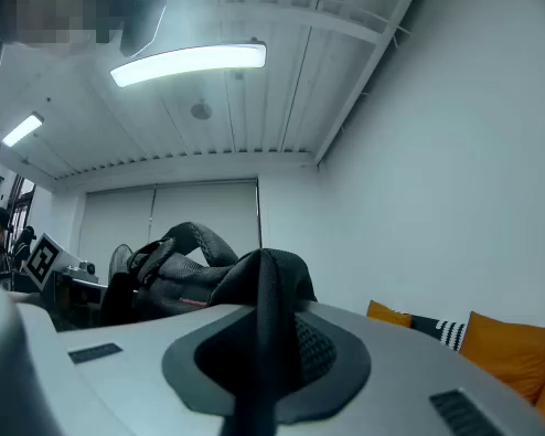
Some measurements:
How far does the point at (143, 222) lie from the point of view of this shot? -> roughly 214.1 cm
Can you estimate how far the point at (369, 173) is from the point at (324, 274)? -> roughly 126.3 cm
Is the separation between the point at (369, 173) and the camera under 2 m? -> yes
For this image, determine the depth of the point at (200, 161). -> roughly 214.3 cm
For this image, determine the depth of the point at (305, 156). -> roughly 224.5 cm
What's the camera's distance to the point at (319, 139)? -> roughly 199.7 cm
